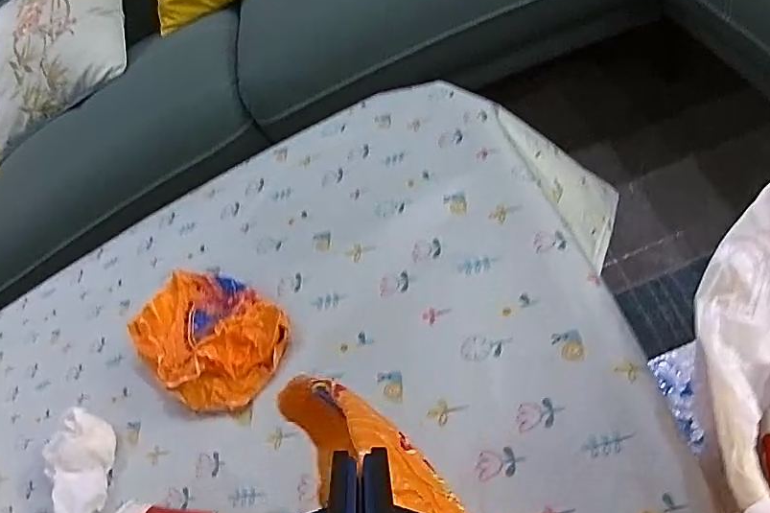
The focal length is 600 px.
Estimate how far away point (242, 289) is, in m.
0.412
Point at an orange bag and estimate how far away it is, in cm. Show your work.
Pixel: (221, 326)
Edges: (167, 388), (252, 290)
Size in the image = √((252 - 167)² + (388 - 290)²) = 130 px
Real size ≈ 8.6 cm
Distance = focal length · real size / size in the image = 600 · 8.6 / 130 = 39.7 cm
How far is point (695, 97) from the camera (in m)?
0.915
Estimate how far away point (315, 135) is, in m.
0.507
